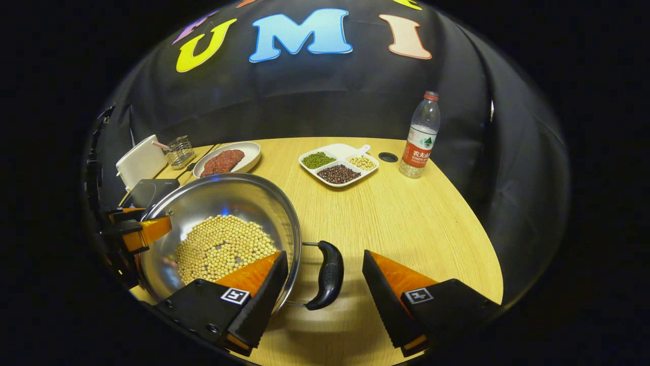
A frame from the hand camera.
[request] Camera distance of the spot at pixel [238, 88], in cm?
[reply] The distance from the camera to the spot at pixel [238, 88] is 43.8 cm.
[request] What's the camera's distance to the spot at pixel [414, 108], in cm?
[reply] The camera is separated from the spot at pixel [414, 108] by 46.1 cm.
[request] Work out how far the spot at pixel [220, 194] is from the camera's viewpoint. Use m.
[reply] In camera coordinates, the spot at pixel [220, 194] has a depth of 0.240 m.
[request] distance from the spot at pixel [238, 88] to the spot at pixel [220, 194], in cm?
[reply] The spot at pixel [238, 88] and the spot at pixel [220, 194] sit about 49.3 cm from each other.
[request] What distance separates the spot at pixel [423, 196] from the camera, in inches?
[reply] The spot at pixel [423, 196] sits 11.6 in from the camera.
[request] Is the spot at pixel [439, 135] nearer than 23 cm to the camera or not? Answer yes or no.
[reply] no
